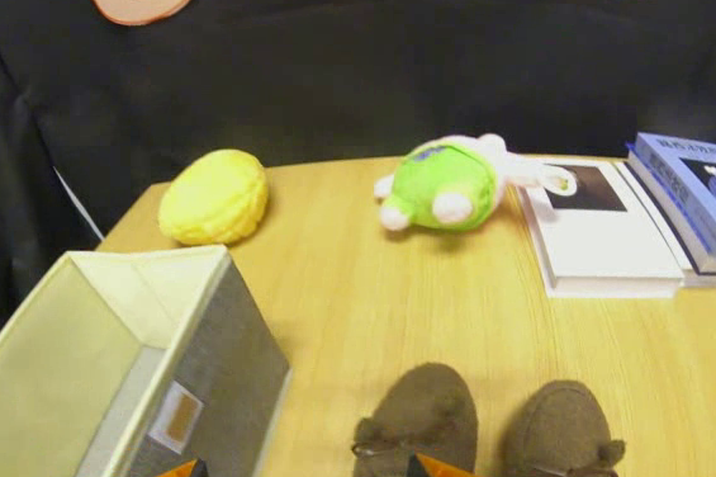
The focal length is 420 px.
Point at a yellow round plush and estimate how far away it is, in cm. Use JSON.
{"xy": [213, 197], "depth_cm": 52.5}
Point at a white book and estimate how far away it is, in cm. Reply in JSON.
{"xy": [603, 227], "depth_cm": 38.8}
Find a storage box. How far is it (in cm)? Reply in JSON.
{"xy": [115, 392], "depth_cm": 40.8}
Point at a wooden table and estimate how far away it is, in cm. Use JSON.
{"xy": [344, 330], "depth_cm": 43.4}
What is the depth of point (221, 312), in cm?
27.2
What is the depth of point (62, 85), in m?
0.737
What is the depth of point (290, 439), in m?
0.356
